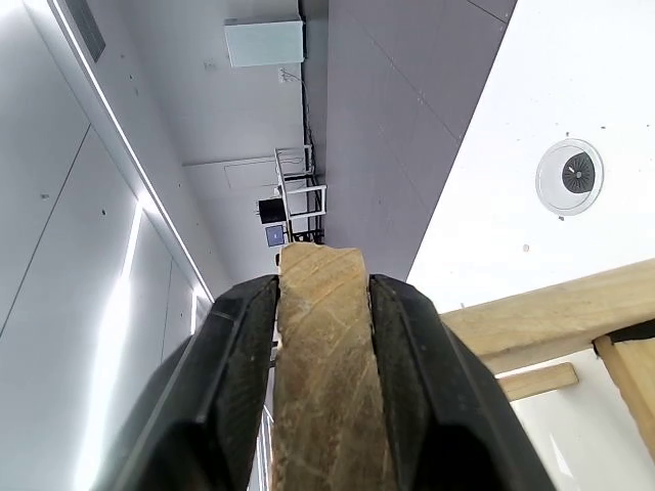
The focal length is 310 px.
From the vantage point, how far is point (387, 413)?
0.233 feet

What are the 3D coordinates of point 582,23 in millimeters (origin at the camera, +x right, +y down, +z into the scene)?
(179, -167, 211)

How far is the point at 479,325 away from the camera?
0.12 metres

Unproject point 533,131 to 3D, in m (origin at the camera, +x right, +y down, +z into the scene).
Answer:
(0.178, -0.113, 0.266)

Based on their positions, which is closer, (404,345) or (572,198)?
(404,345)

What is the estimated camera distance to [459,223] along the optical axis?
39.1cm

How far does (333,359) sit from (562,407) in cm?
29.3

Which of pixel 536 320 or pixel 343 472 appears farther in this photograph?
pixel 536 320

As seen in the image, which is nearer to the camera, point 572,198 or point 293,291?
point 293,291

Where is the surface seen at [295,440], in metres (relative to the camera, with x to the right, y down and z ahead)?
(-0.007, 0.041, 0.071)

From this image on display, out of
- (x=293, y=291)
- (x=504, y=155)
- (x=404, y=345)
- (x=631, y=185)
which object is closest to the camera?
(x=404, y=345)

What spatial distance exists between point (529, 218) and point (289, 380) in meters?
0.29

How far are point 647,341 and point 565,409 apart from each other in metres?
0.19

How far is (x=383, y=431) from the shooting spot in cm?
7.3

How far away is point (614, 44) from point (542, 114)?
0.06 m

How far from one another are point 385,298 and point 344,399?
0.03 metres

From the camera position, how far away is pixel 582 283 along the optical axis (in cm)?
13.0

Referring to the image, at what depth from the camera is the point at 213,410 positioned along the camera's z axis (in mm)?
52

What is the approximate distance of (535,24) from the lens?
24.7 centimetres

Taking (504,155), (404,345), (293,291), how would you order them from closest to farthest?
(404,345) → (293,291) → (504,155)

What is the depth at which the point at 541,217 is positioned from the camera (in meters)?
0.27

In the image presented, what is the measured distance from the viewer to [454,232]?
40.6cm

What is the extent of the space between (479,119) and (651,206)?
0.610 feet
